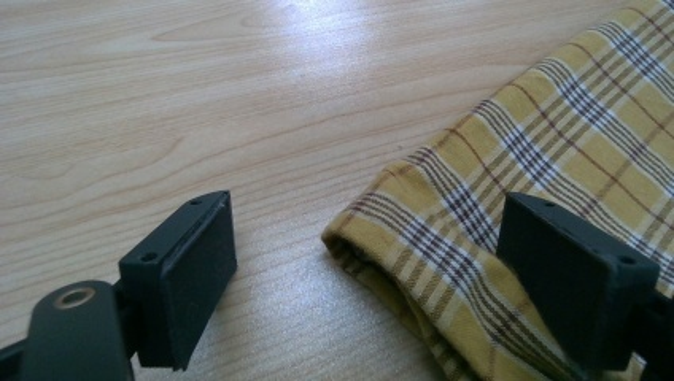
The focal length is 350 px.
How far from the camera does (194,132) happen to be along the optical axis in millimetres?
127

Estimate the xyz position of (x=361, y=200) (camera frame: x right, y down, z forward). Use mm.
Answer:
(6, 3, 88)

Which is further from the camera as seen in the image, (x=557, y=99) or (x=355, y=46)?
(x=355, y=46)

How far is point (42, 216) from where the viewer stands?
10.9 centimetres

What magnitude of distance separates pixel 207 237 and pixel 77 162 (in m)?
0.081

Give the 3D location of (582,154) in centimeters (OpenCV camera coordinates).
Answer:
(7.6, -1.1, 10.6)

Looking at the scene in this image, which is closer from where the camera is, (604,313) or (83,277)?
(604,313)

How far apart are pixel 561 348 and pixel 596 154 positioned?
0.066 m

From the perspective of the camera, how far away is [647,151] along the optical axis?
10.9cm

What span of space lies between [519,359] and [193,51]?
160mm

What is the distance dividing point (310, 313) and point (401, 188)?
4.3 centimetres

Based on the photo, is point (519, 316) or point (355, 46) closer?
point (519, 316)

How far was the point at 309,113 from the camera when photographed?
0.433ft

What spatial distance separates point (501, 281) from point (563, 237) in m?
0.018

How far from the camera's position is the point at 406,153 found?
0.403ft

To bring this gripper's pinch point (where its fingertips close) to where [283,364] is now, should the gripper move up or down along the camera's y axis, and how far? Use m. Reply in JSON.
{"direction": "down", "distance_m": 0.038}

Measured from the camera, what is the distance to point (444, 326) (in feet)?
0.245

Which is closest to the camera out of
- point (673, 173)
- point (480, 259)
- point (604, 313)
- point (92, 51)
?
point (604, 313)

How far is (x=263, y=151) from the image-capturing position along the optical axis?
123mm

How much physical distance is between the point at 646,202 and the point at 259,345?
0.382 feet

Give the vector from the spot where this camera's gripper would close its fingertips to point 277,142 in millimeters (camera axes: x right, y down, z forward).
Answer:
(-31, -25, 12)

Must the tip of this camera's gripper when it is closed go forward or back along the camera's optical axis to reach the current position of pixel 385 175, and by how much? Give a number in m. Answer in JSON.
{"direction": "back", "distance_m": 0.020}

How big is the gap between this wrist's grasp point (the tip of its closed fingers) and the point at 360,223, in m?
0.030

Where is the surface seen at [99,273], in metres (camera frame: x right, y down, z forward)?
(-0.070, 0.024, 0.100)

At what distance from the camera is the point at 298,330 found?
93 millimetres

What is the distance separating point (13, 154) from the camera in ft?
0.398

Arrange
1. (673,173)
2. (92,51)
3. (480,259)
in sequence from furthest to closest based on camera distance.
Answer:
(92,51) > (673,173) > (480,259)
